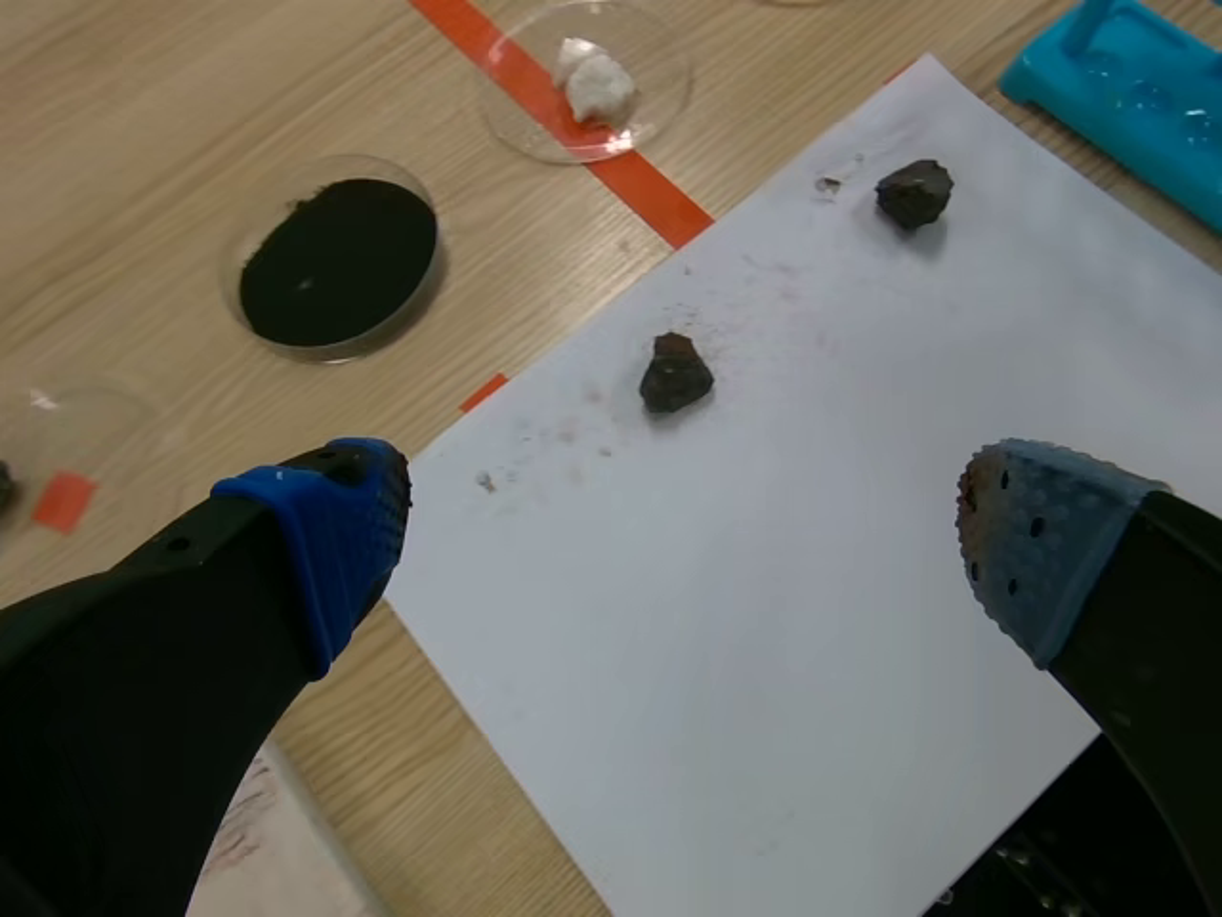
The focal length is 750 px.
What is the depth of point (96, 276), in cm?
31.3
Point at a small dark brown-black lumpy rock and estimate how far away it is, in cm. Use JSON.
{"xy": [673, 373], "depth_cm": 25.6}
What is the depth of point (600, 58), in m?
0.309
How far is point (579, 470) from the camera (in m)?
0.265
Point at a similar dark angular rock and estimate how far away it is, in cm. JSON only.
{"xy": [915, 193], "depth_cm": 27.2}
